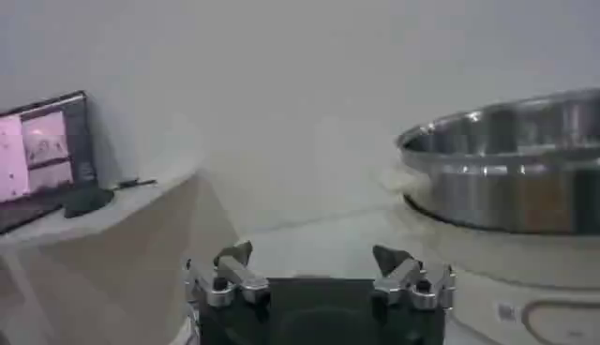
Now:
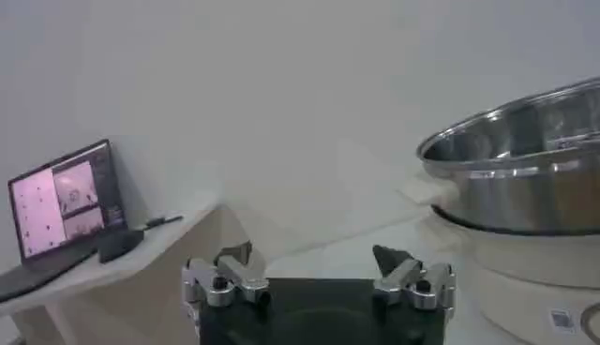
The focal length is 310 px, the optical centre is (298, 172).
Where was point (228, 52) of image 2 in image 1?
[221, 16]
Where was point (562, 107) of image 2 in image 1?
[537, 116]
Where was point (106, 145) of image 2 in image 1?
[82, 97]
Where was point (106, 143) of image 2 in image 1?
[82, 95]
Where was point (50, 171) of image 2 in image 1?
[18, 117]
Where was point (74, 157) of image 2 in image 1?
[46, 105]
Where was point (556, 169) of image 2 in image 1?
[523, 171]
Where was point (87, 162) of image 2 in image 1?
[60, 113]
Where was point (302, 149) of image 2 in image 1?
[286, 127]
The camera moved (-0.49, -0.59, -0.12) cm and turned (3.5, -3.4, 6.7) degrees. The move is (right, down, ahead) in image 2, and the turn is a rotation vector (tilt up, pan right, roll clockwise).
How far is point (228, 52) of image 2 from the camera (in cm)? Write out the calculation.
In image 1: (221, 16)
Lens distortion: small
With the camera's turn undone = (221, 16) rotated by (-3.5, 3.4, -6.7) degrees = (226, 49)
Shift in y = 49 - 52 = -3 px, too small to triangulate
Depth ≈ 73.9 cm
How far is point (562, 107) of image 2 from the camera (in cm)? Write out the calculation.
In image 1: (537, 116)
Lens distortion: small
With the camera's turn undone = (537, 116) rotated by (-3.5, 3.4, -6.7) degrees = (557, 104)
Shift in x = 557 - 562 = -5 px, too small to triangulate
Depth ≈ 42.3 cm
